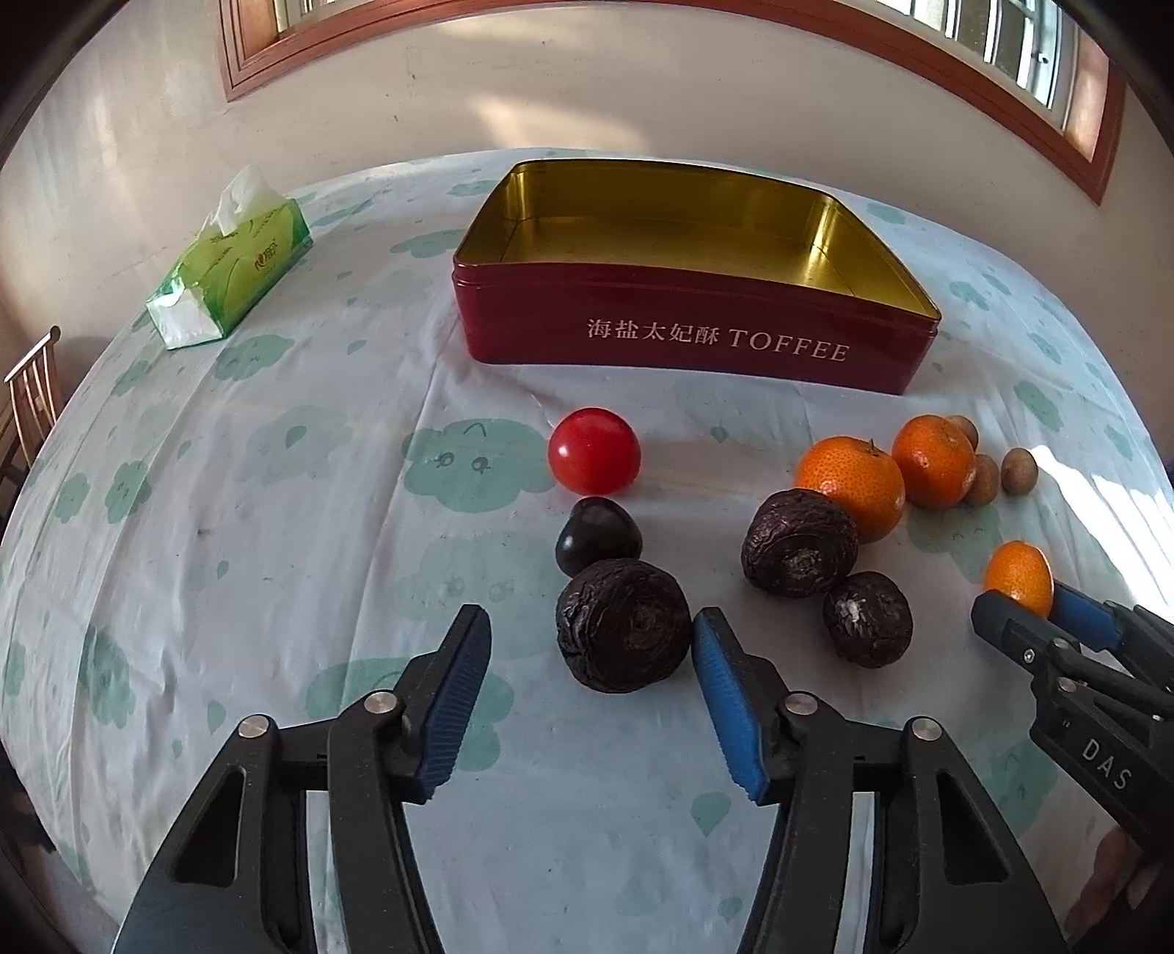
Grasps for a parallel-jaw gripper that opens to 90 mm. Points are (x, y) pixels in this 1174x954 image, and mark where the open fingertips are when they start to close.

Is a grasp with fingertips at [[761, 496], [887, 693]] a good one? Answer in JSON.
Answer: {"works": true}

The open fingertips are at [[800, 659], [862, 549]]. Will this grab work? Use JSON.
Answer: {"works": true}

